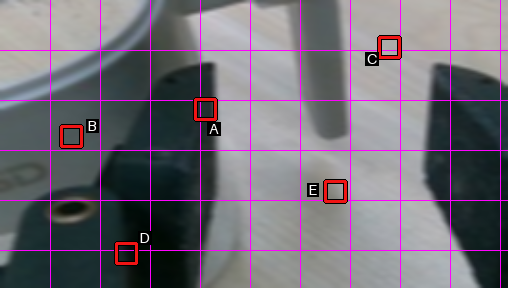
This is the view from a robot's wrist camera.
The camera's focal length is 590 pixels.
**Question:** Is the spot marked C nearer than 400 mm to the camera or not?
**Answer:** yes

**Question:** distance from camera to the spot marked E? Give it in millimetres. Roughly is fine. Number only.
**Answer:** 190

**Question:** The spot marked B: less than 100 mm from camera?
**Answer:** yes

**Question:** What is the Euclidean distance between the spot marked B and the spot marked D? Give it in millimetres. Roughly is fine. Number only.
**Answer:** 28

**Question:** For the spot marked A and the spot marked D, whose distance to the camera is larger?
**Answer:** spot marked A

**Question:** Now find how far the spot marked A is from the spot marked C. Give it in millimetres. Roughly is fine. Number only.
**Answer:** 148

